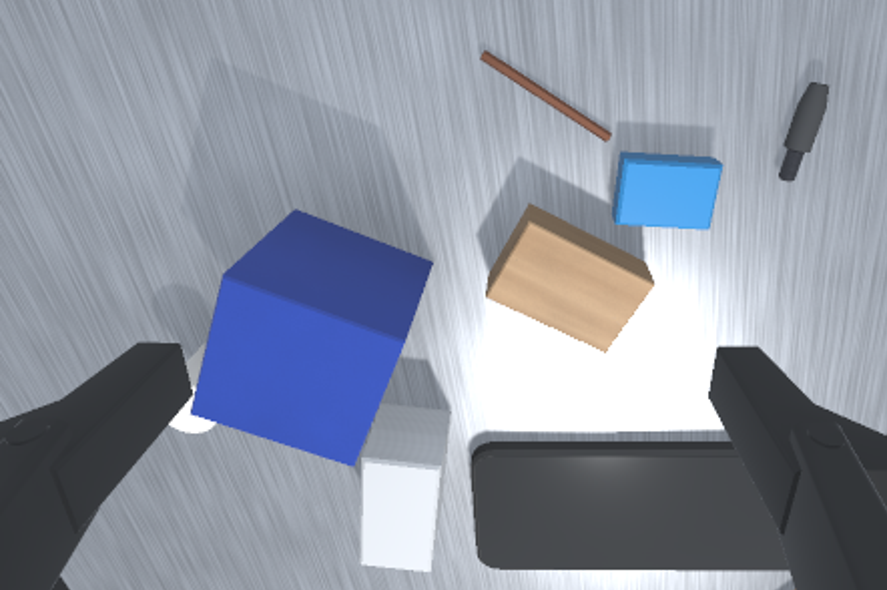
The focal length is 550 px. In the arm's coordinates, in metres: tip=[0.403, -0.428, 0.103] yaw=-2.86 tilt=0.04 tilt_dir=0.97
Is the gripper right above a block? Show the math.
Block: at (568, 279)
Where the gripper would land: (488, 192)
Error right in the picture ≈ 0.029 m
Error up in the picture ≈ -0.024 m
Picture right, in the arm's axes = (cos(yaw), sin(yaw)) = (cos(-2.86), sin(-2.86)) = (-0.961, -0.278)
Picture up, in the arm's axes = (-sin(yaw), cos(yaw)) = (0.278, -0.961)
Move = error right × picture right + error up × picture up = 0.029 × (-0.961, -0.278) + (-0.024) × (0.278, -0.961) = (-0.035, 0.015) m
Goal = tip + move = (0.403, -0.428) + (-0.035, 0.015) = (0.368, -0.413) m
Distance to move = √((-0.035)² + 0.015²) = 0.038 m
Lined up (within 0.02 m)? 0.038 ≥ 0.02, so no
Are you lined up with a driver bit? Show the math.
Driver bit: at (544, 95)
Where the gripper would land: (488, 192)
Error right in the picture ≈ 0.019 m
Error up in the picture ≈ 0.035 m
Picture right, in the arm's axes = (cos(yaw), sin(yaw)) = (cos(-2.86), sin(-2.86)) = (-0.961, -0.278)
Picture up, in the arm's axes = (-sin(yaw), cos(yaw)) = (0.278, -0.961)
Move = error right × picture right + error up × picture up = 0.019 × (-0.961, -0.278) + 0.035 × (0.278, -0.961) = (-0.009, -0.039) m
Goal = tip + move = (0.403, -0.428) + (-0.009, -0.039) = (0.394, -0.467) m
Distance to move = √((-0.009)² + (-0.039)²) = 0.040 m
Lined up (within 0.02 m)? 0.040 ≥ 0.02, so no
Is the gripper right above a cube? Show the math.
Cube: at (310, 336)
Where the gripper would land: (488, 192)
Error right in the picture ≈ -0.048 m
Error up in the picture ≈ -0.026 m
Picture right, in the arm's axes = (cos(yaw), sin(yaw)) = (cos(-2.86), sin(-2.86)) = (-0.961, -0.278)
Picture up, in the arm's axes = (-sin(yaw), cos(yaw)) = (0.278, -0.961)
Move = error right × picture right + error up × picture up = -0.048 × (-0.961, -0.278) + (-0.026) × (0.278, -0.961) = (0.039, 0.038) m
Goal = tip + move = (0.403, -0.428) + (0.039, 0.038) = (0.442, -0.390) m
Distance to move = √(0.039² + 0.038²) = 0.054 m
Lined up (within 0.02 m)? 0.054 ≥ 0.02, so no
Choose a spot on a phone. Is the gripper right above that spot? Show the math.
Phone: at (619, 506)
Where the gripper would land: (488, 192)
Error right in the picture ≈ 0.059 m
Error up in the picture ≈ -0.143 m
Picture right, in the arm's axes = (cos(yaw), sin(yaw)) = (cos(-2.86), sin(-2.86)) = (-0.961, -0.278)
Picture up, in the arm's axes = (-sin(yaw), cos(yaw)) = (0.278, -0.961)
Move = error right × picture right + error up × picture up = 0.059 × (-0.961, -0.278) + (-0.143) × (0.278, -0.961) = (-0.096, 0.121) m
Goal = tip + move = (0.403, -0.428) + (-0.096, 0.121) = (0.307, -0.307) m
Distance to move = √((-0.096)² + 0.121²) = 0.154 m
Lined up (within 0.02 m)? 0.154 ≥ 0.02, so no
